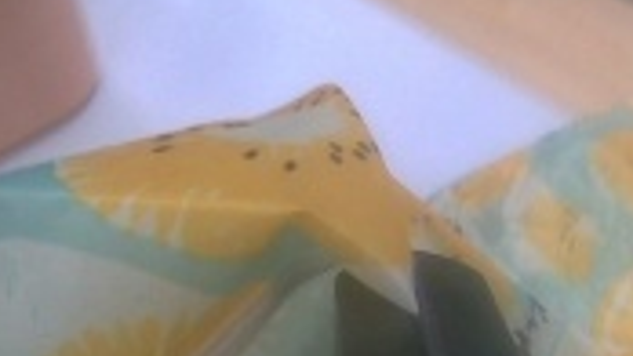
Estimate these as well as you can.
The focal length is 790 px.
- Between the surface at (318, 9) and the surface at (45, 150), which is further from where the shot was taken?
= surface at (318, 9)
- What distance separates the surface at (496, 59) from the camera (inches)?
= 13.5
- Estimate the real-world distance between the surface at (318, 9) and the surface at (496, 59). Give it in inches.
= 3.1
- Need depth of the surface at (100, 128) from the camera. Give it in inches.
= 12.2
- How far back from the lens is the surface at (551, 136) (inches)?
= 11.2
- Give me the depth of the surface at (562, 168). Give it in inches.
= 10.7
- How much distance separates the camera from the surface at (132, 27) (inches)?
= 13.9
